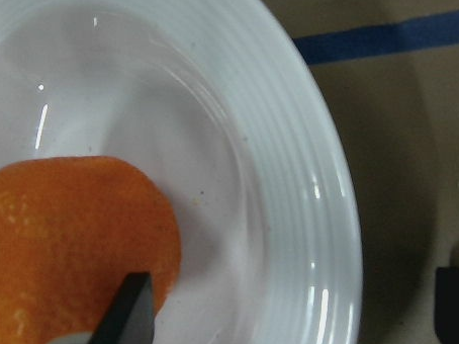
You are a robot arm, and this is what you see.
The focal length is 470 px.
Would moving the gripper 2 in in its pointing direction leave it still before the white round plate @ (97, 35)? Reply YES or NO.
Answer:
NO
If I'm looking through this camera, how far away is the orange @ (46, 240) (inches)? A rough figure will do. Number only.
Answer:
5
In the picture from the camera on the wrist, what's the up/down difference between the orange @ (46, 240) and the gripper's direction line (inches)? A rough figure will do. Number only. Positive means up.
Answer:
+1
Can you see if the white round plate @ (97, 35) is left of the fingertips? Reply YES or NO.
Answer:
YES
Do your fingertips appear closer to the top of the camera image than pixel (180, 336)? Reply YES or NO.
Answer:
YES
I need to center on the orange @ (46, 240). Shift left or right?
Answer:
left
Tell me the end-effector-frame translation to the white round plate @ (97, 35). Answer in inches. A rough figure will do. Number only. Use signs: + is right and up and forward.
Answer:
-3, +3, +1
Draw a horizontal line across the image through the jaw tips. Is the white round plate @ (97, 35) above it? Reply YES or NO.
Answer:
YES
